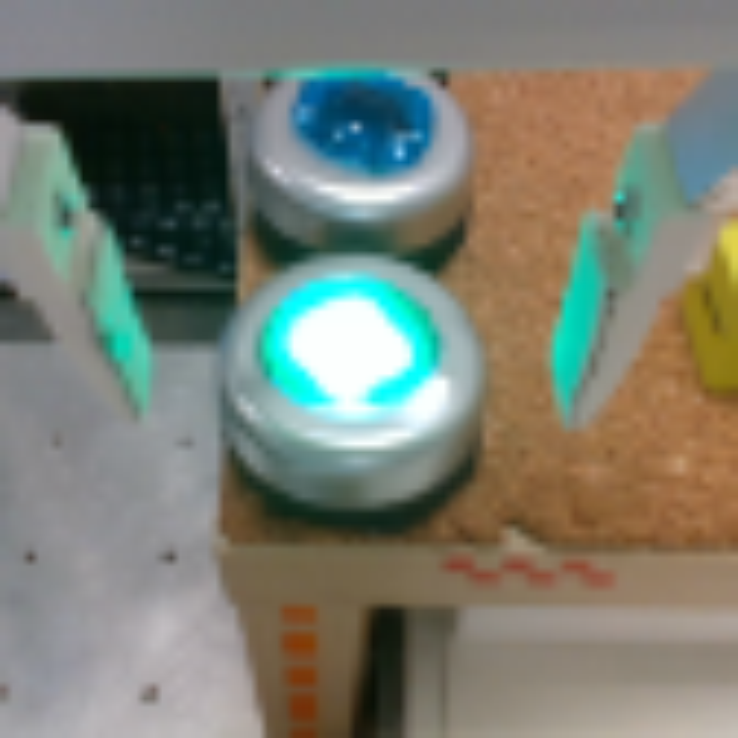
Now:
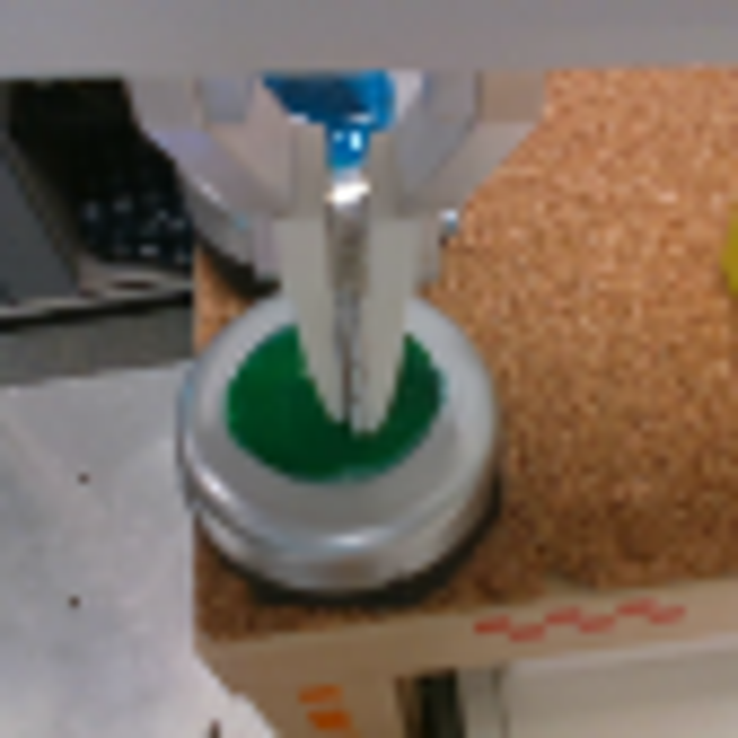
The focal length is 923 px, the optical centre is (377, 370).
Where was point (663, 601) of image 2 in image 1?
[599, 561]
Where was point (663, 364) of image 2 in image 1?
[625, 376]
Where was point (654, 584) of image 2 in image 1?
[593, 543]
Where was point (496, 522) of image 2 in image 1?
[471, 479]
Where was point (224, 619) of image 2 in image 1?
[234, 526]
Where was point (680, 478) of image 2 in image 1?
[627, 465]
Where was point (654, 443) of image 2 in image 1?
[608, 436]
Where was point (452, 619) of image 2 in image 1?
[423, 551]
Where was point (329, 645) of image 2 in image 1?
[317, 563]
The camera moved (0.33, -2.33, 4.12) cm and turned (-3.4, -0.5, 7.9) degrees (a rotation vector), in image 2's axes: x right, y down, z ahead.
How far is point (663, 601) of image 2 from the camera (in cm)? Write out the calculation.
In image 1: (599, 561)
Lens distortion: small
Without the rotation = (599, 561) rotated by (3.4, 0.5, -7.9) degrees = (626, 473)
Shift in y = 473 - 601 = -128 px
Pixels from centre = 473 - 370 = 103 px
Depth = (focal length * move down - pixels from centre * move ahead) / shift = (923 * (-2.33) - 103 * 4.12) / (-128) = (-2150.59 - 424.36) / (-128) = -2574.95 / (-128) = 20.1 cm
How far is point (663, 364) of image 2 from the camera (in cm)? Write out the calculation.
In image 1: (625, 376)
Lens distortion: small
Without the rotation = (625, 376) rotated by (3.4, 0.5, -7.9) degrees = (629, 286)
Shift in y = 286 - 364 = -78 px
Pixels from centre = 286 - 370 = -84 px
Depth = (focal length * move down - pixels from centre * move ahead) / shift = (923 * (-2.33) - (-84) * 4.12) / (-78) = (-2150.59 - (-346.08)) / (-78) = -1804.51 / (-78) = 23.1 cm
